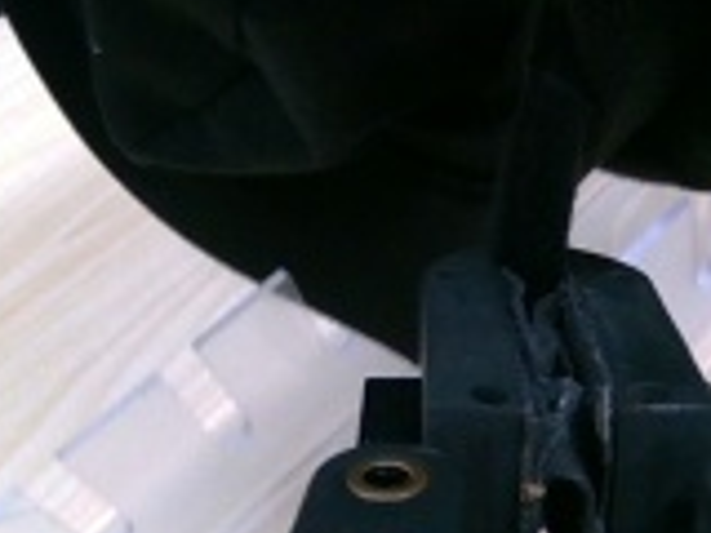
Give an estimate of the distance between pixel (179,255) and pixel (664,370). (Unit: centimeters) Roughly 28.4 centimeters.
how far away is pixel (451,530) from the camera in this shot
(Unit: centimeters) Roughly 6.8 centimeters.
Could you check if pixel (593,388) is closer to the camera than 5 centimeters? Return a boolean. False
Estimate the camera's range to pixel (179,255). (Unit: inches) Roughly 13.9 inches.
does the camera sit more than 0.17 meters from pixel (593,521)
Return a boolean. False
